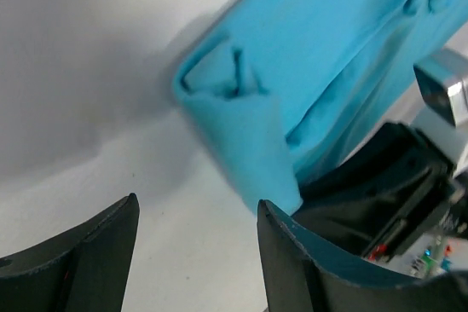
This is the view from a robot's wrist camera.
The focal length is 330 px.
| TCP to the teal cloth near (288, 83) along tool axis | 11.2 centimeters |
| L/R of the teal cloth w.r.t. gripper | right |
